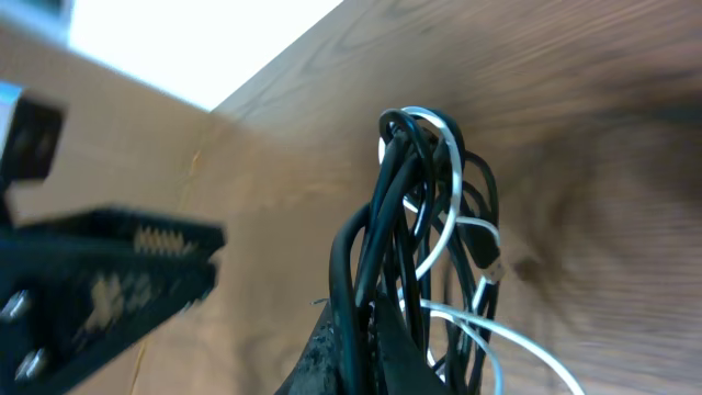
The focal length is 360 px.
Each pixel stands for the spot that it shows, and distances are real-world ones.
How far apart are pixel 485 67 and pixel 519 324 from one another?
8.72 inches

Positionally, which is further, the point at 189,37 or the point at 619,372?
the point at 189,37

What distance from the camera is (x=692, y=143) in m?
0.199

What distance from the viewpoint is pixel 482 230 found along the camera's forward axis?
0.179m

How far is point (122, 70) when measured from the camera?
88.1 centimetres

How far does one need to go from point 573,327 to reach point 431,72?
26.9cm

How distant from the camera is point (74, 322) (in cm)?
12.7

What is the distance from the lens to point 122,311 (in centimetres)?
13.4

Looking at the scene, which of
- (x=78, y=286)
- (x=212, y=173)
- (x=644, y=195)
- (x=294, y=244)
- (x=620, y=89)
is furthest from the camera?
(x=212, y=173)

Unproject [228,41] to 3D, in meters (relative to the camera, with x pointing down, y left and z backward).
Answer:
(-0.319, 0.245, -0.729)

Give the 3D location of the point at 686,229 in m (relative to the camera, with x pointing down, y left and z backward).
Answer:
(0.018, -0.183, -0.191)

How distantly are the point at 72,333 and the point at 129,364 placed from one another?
889 millimetres

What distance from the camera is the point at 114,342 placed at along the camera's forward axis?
0.133m

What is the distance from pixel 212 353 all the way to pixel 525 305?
50.3 cm

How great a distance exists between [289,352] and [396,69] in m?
0.359

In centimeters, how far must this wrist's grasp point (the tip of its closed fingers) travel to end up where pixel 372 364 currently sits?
3.2

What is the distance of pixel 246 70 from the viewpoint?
81.4 cm

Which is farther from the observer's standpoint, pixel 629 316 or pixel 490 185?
pixel 490 185

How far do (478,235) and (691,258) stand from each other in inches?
4.56

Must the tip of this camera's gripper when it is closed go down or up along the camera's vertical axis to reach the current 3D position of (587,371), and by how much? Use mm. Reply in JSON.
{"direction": "down", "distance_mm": 67}

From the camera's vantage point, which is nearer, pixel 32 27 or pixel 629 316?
pixel 629 316

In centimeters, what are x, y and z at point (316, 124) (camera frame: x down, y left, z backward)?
(-10.6, 4.7, -52.9)

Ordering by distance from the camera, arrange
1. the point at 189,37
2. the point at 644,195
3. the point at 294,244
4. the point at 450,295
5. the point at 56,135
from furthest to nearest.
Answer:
the point at 189,37 → the point at 294,244 → the point at 450,295 → the point at 644,195 → the point at 56,135

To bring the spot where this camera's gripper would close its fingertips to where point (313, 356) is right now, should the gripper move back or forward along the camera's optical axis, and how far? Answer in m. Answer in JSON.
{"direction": "back", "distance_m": 0.028}

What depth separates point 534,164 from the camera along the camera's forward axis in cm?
26.4

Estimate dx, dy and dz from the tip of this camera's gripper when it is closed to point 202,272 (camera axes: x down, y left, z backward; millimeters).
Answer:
(-3, 60, -53)

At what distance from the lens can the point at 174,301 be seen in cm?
14.4
